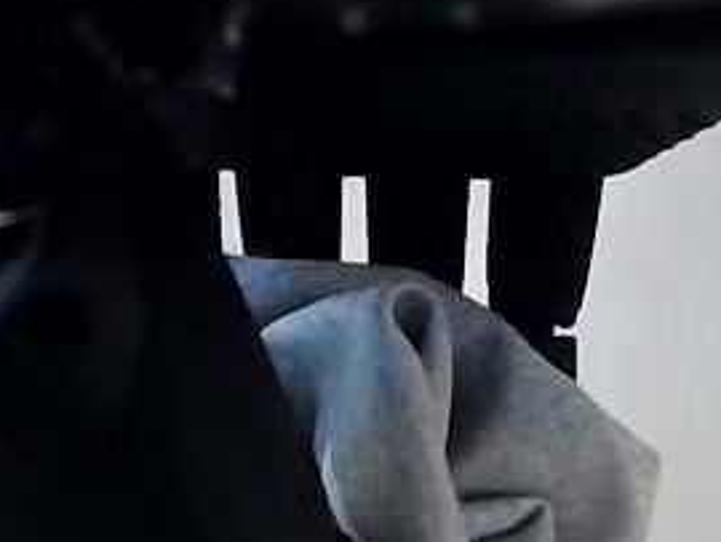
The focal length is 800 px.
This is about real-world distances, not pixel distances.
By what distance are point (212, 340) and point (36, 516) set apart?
1.9 centimetres

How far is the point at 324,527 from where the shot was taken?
7.1 centimetres

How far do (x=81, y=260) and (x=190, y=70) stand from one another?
1.7 centimetres

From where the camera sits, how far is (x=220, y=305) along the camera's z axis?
6.2 centimetres

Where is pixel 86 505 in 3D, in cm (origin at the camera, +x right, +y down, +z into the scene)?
(-2.1, 1.8, 5.9)

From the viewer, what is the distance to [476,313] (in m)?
0.097

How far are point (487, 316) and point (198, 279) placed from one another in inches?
1.82

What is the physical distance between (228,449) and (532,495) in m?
0.052

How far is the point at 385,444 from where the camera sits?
0.261 ft

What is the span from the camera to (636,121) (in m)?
0.081

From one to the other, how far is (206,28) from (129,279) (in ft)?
0.063

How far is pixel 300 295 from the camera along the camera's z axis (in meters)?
0.100

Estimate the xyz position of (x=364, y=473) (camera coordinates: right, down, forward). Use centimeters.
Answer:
(0.0, 2.0, 7.9)

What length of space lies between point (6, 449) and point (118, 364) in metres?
0.010

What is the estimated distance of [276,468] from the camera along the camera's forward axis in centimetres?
6.5

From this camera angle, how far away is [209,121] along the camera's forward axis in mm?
66

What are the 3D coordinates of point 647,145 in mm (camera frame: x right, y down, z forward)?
(31, -13, 89)

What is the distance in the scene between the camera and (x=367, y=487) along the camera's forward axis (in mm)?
79
